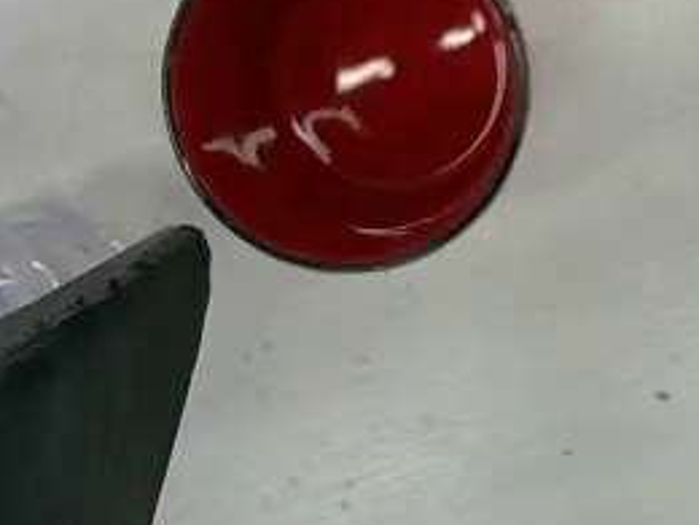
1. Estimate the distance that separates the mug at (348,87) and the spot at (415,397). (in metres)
0.102
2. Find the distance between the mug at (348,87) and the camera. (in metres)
0.329
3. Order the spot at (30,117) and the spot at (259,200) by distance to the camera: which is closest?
spot at (259,200)
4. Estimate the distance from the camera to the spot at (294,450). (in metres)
0.362
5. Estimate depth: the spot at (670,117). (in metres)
0.314
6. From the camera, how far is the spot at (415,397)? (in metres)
0.350
